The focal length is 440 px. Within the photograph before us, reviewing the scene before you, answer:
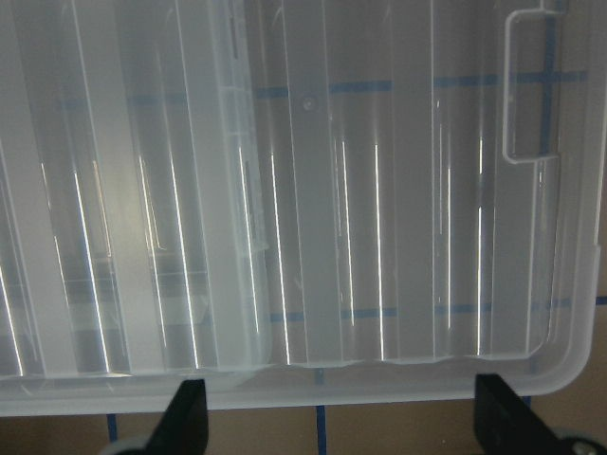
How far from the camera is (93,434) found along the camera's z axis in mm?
525

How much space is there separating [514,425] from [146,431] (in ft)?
1.68

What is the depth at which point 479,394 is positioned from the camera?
0.14 metres

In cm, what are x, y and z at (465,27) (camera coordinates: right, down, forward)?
(15.4, -19.4, 42.5)

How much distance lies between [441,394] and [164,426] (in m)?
0.23

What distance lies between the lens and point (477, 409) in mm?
145

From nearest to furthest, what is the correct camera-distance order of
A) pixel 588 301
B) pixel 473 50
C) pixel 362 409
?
1. pixel 588 301
2. pixel 473 50
3. pixel 362 409

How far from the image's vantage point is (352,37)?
427mm

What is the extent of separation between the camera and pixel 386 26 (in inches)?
16.72

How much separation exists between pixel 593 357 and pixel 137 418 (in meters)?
0.53

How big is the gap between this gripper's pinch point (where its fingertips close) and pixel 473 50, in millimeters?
385

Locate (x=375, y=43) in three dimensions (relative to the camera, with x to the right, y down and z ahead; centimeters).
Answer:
(6.8, -17.9, 42.8)

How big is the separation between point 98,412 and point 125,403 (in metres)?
0.02

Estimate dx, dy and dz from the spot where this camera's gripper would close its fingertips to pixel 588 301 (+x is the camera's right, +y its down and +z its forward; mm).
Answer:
(165, -11, 115)

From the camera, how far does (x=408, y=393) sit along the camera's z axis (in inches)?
11.72

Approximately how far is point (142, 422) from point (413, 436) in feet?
1.05

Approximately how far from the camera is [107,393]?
1.095 feet

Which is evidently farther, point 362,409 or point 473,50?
point 362,409

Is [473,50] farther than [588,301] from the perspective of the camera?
Yes

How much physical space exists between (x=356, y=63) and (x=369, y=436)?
42.1 centimetres

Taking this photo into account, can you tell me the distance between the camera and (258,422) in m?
0.52

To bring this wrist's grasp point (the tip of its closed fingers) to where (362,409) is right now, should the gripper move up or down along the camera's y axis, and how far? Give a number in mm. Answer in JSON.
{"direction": "down", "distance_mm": 156}

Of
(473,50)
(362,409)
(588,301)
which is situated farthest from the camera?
(362,409)

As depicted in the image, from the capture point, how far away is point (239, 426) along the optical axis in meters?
0.52

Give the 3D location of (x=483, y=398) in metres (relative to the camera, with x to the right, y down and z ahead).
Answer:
(0.056, 0.054, 0.139)
